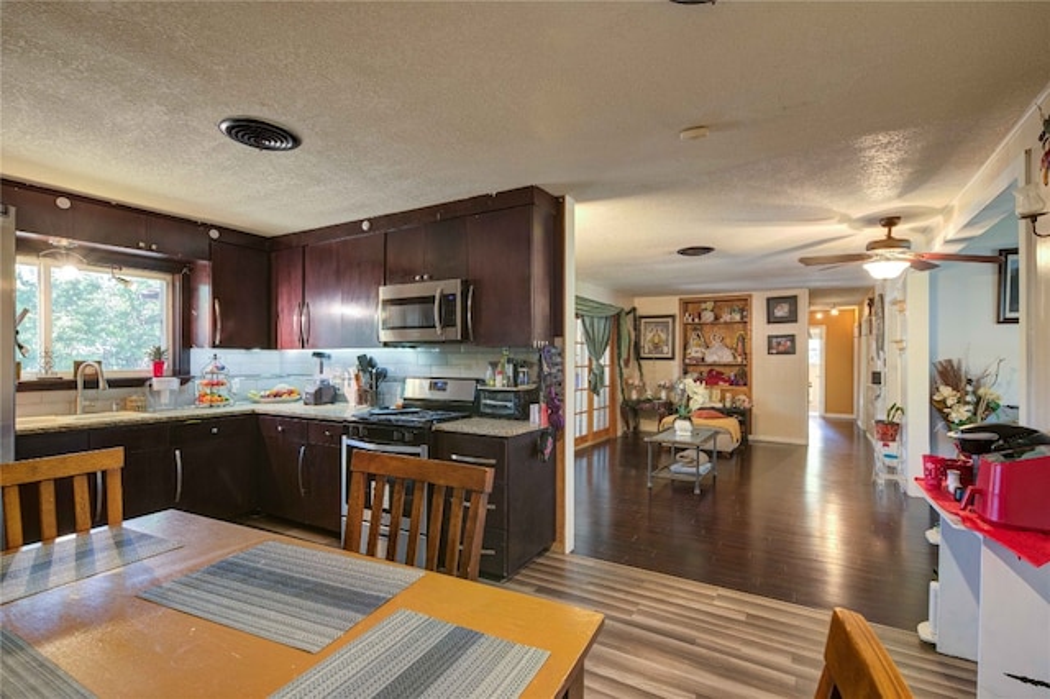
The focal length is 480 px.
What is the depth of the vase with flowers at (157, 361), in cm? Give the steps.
Endpoints: (157, 344), (157, 378)
Physical size ≈ 25.5 cm
Size in pixels = 378 - 344 = 34 px
Depth = focal length · physical size / size in pixels = 480 · 25.5 / 34 = 360.0 cm
